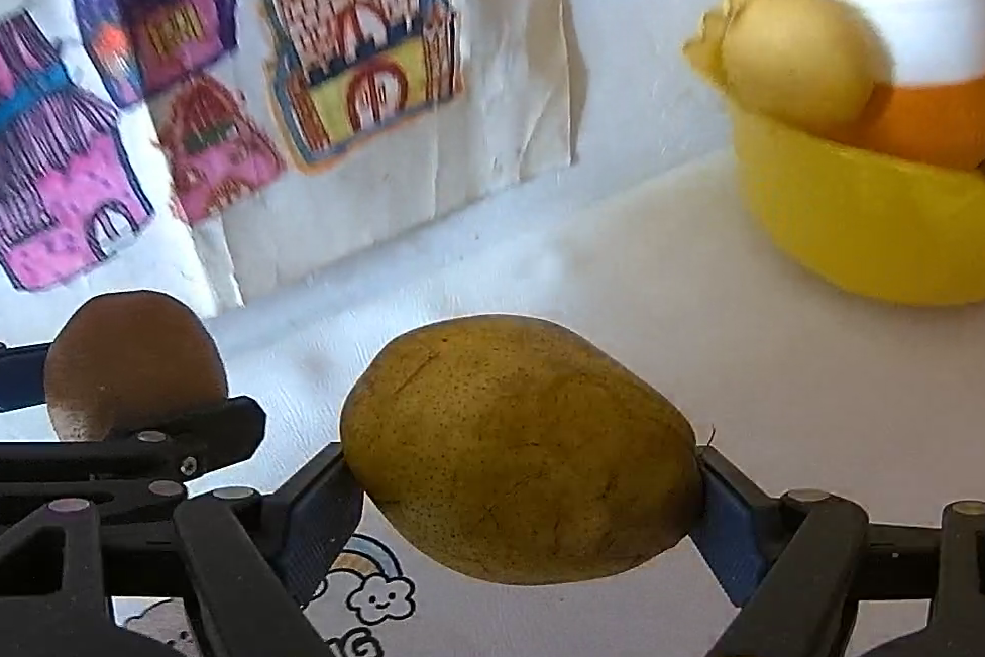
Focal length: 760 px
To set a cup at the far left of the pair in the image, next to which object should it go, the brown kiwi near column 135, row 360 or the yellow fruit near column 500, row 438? The brown kiwi
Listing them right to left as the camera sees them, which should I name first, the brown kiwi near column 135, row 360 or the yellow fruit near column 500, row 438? The yellow fruit
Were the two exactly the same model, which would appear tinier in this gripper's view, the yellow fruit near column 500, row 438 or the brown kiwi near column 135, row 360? The brown kiwi
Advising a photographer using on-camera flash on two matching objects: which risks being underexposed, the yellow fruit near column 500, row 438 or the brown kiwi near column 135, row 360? The brown kiwi
